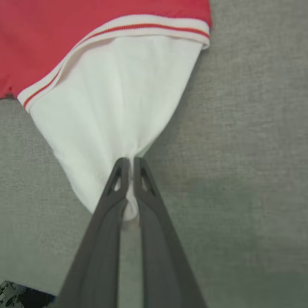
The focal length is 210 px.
| distance from the white cloth at column 116, row 107 to pixel column 285, row 82 (m) | 0.092 |
| estimated depth of the white cloth at column 116, row 107 (m) | 0.123 |
| extra depth of pixel column 44, row 168 over pixel column 227, row 69 (m) | 0.039 |
| range delta pixel column 48, row 257 minus pixel column 285, row 82 (m) | 0.045 |
| pixel column 224, row 171 z-depth (m) | 0.123 |
